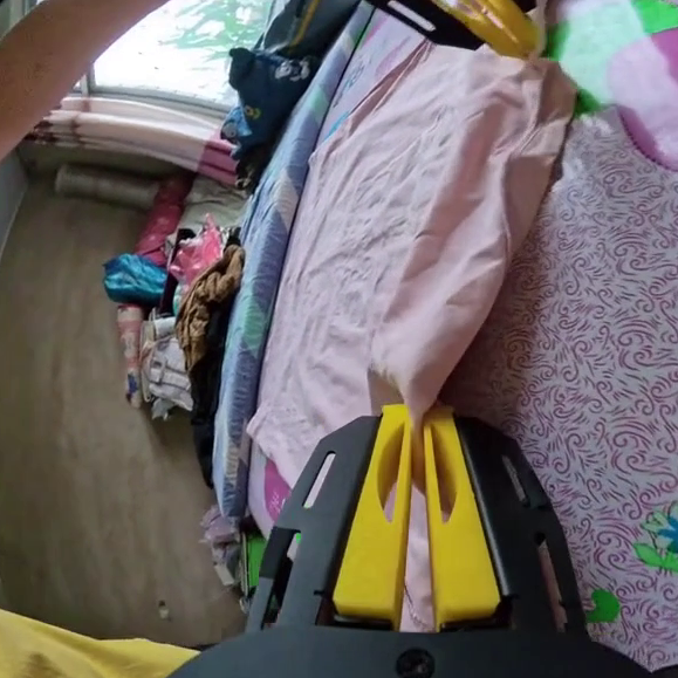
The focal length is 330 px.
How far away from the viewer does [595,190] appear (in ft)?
0.513

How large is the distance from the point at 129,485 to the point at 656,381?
12.506 feet

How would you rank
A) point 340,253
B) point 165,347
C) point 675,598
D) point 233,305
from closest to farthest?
1. point 675,598
2. point 340,253
3. point 233,305
4. point 165,347

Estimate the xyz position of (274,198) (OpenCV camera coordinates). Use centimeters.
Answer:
(-19.1, -39.8, 91.2)

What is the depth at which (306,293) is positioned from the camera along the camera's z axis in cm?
62.5

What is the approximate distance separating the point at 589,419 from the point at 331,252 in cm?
46.4

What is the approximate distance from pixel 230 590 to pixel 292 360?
3652mm

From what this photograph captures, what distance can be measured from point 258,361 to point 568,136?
802 millimetres

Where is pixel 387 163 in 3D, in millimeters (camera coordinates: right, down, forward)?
(55, -244, 427)

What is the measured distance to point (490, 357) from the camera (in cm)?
20.8

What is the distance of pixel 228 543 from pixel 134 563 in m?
1.045

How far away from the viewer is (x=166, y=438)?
3172mm

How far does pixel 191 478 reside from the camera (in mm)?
3168

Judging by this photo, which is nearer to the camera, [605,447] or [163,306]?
[605,447]

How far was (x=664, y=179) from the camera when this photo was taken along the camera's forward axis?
0.114 m

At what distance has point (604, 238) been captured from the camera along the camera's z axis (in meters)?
0.147

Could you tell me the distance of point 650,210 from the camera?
0.122 m

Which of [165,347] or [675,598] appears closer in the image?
[675,598]

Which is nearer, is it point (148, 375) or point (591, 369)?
point (591, 369)

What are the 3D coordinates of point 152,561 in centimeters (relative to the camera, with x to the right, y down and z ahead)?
(-202.5, 206.4, 259.5)

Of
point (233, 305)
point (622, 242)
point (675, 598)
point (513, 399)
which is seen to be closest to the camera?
point (675, 598)

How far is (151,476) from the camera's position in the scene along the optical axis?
2962 millimetres

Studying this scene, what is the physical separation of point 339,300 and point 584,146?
1.138 ft
